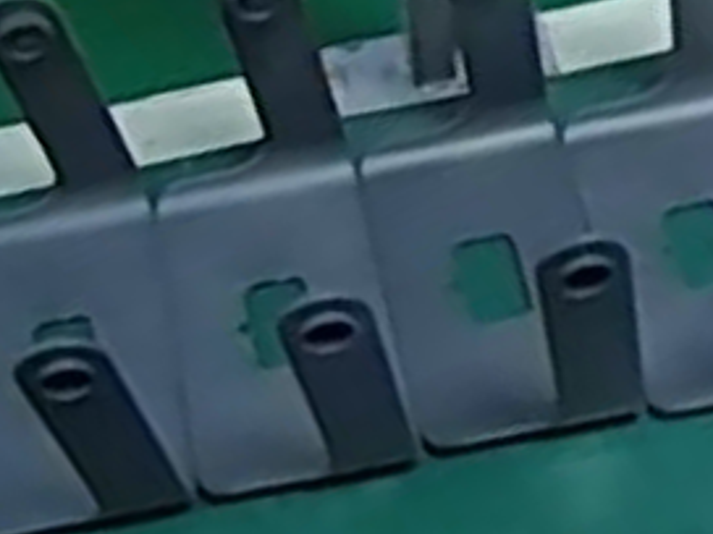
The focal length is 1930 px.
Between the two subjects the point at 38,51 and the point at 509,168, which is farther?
the point at 509,168

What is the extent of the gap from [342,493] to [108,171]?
18.0cm

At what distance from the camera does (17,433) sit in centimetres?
75.3

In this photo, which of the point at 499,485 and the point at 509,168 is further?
the point at 509,168

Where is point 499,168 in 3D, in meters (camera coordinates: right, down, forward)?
(0.060, -0.041, 0.810)

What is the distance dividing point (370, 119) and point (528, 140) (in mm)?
69

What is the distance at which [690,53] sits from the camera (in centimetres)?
81.8

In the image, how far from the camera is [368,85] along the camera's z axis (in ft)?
2.78

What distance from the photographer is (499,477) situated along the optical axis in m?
0.73

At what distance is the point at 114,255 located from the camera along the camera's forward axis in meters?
0.80

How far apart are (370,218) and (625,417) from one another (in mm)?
134

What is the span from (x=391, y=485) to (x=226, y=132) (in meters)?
0.20

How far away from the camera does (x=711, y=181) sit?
79.8 cm

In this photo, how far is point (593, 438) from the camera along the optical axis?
0.73 m

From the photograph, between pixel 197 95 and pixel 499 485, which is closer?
pixel 499 485

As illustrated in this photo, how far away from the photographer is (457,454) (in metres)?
0.73

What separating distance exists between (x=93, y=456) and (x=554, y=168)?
0.23 meters

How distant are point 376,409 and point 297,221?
0.10 m

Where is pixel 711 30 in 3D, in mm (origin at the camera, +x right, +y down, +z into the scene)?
(143, -96, 774)

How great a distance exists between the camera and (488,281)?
0.78 meters

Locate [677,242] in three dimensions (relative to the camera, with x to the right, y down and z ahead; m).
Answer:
(0.132, -0.010, 0.793)
